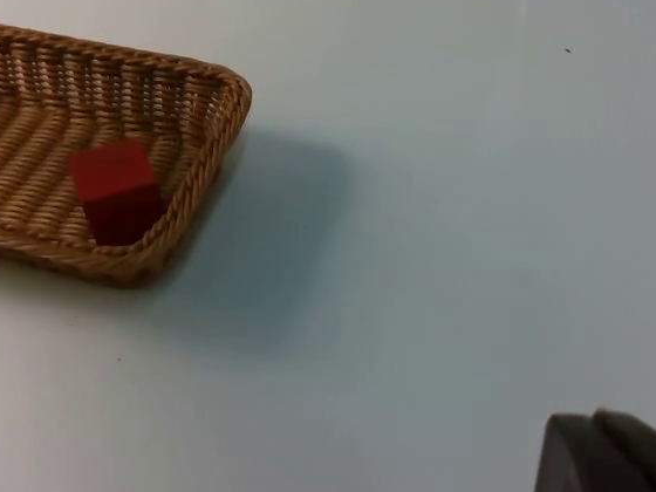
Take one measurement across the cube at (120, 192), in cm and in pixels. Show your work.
Real span ≈ 5.1 cm
Edges: (82, 206), (157, 180)
Apparent span = √((157 - 82)² + (206 - 180)²) = 79 px
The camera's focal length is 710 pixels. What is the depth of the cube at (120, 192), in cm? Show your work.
Distance from the camera = focal length × real span / apparent span = 710 × 5.1 / 79 = 45.8 cm
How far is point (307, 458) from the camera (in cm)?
40.8
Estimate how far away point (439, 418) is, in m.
0.42
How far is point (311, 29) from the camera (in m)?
0.68
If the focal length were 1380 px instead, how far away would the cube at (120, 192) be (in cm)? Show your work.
Distance from the camera = focal length × real span / apparent span = 1380 × 5.1 / 79 = 89.1 cm
